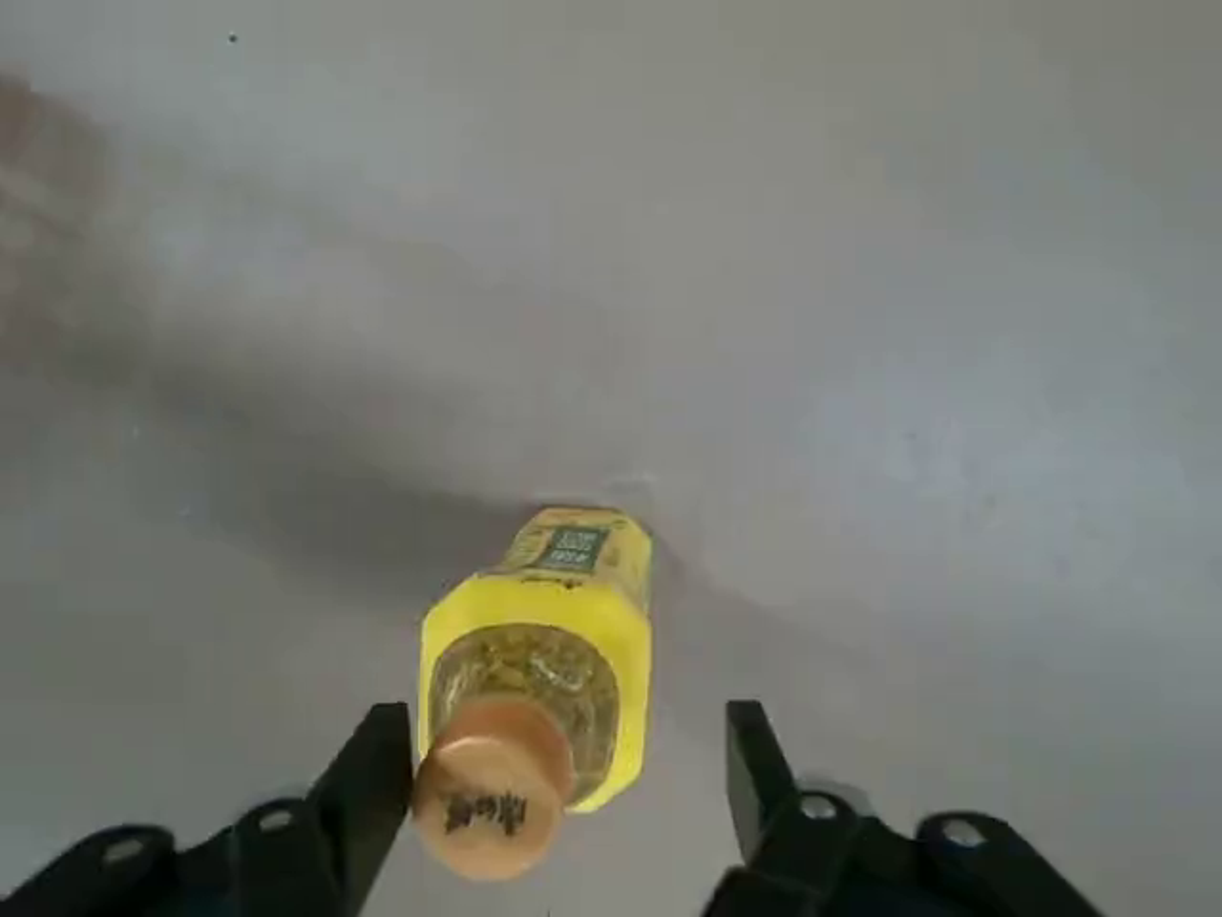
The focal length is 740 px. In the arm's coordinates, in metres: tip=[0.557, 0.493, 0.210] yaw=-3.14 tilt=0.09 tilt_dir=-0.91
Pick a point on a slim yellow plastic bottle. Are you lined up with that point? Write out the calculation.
Slim yellow plastic bottle: at (547, 660)
Going straight down, the gripper lands at: (573, 720)
Error right in the picture ≈ -0.007 m
Error up in the picture ≈ 0.010 m
Picture right, in the arm's axes = (cos(yaw), sin(yaw)) = (cos(-3.14), sin(-3.14)) = (-1.000, -0.002)
Picture up, in the arm's axes = (-sin(yaw), cos(yaw)) = (0.002, -1.000)
Move = error right · picture right + error up · picture up = -0.007 · (-1.000, -0.002) + 0.010 · (0.002, -1.000) = (0.007, -0.010) m
New position = tip + move = (0.557, 0.493) + (0.007, -0.010) = (0.564, 0.483) m
Length of the move = √(0.007² + (-0.010)²) = 0.012 m
Lined up (within 0.02 m)? 0.012 < 0.02, so yes
